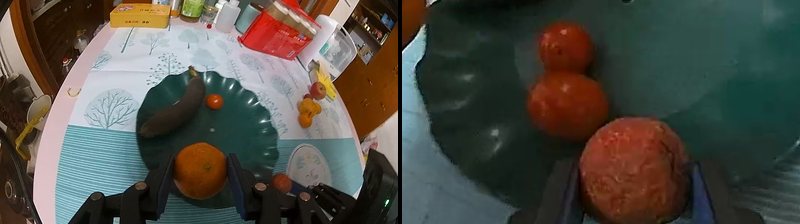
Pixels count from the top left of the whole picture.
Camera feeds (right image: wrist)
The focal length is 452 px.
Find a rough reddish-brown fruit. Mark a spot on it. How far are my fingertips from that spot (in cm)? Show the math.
Where the fingertips would meet: at (638, 179), depth ~ 12.9 cm
Rough reddish-brown fruit: at (633, 174), depth ~ 9.9 cm
Forward = object depth - fingertip depth = 9.9 - 12.9 = -3.0 cm
Right of the fingertips ~ -0.1 cm
Down from the fingertips ~ -1.0 cm
Total distance = sqrt(forward**2 + right**2 + down**2) = sqrt((-3.0)**2 + (-0.1)**2 + (-1.0)**2) = 3.2 cm
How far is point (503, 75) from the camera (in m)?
0.234
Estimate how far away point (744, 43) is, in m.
0.209
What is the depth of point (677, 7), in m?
0.231
